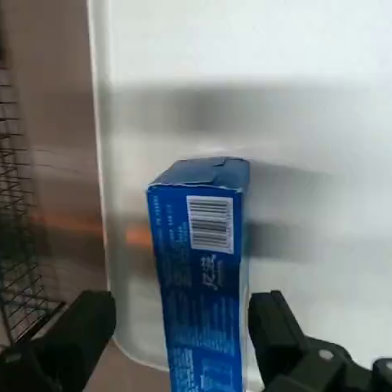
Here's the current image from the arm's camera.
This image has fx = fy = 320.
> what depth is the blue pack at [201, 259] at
Around 18 centimeters
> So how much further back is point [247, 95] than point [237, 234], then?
Around 3 centimeters
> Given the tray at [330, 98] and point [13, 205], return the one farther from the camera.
Point [13, 205]
